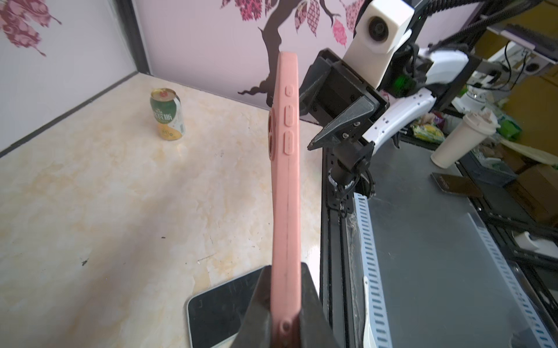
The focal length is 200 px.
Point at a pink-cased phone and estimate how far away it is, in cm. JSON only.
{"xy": [283, 126], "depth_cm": 8.8}
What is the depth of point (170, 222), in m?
0.398
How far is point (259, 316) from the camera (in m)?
0.063
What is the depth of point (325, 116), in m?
0.257
